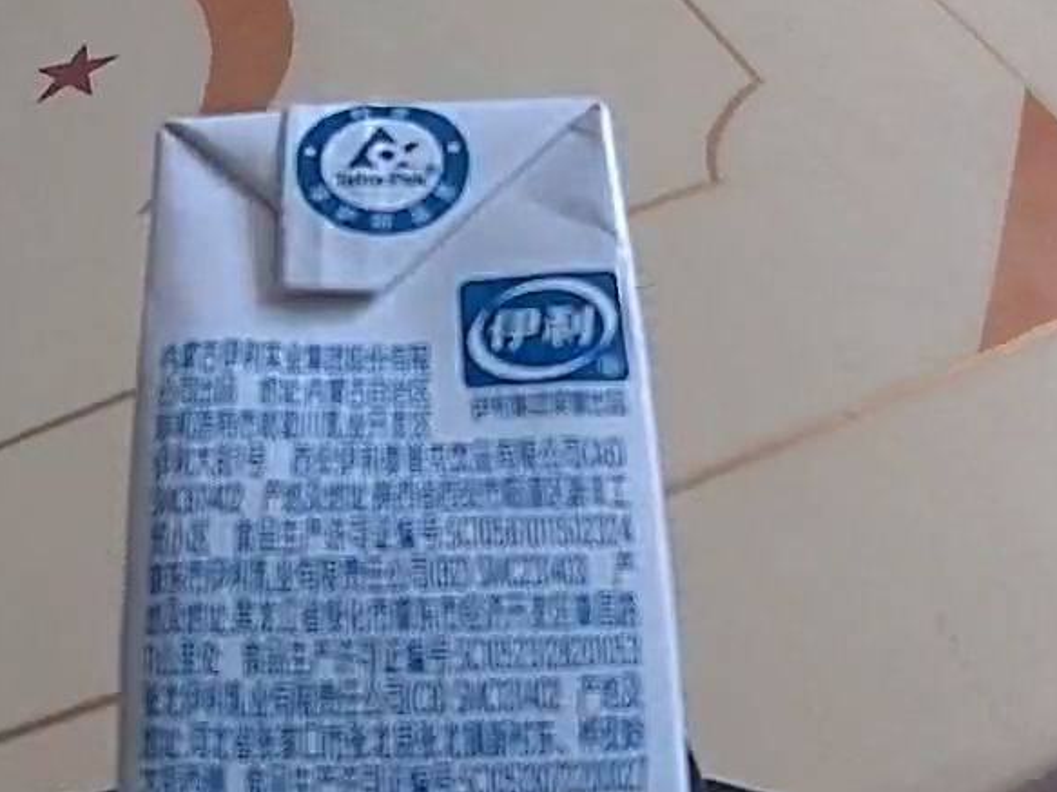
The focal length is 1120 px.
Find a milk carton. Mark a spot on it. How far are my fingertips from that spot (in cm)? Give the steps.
Where the fingertips would meet: at (425, 728), depth ≈ 13.1 cm
Milk carton: at (401, 615), depth ≈ 7.6 cm
Forward = object depth − fingertip depth = 7.6 − 13.1 = -5.5 cm
Right of the fingertips ≈ -0.2 cm
Down from the fingertips ≈ -2.3 cm
Straight-line distance = √(forward² + right² + down²) = √((-5.5)² + (-0.2)² + (-2.3)²) = 6.0 cm
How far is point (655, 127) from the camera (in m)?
0.38
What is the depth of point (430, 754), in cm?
7.3
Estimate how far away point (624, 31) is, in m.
0.42
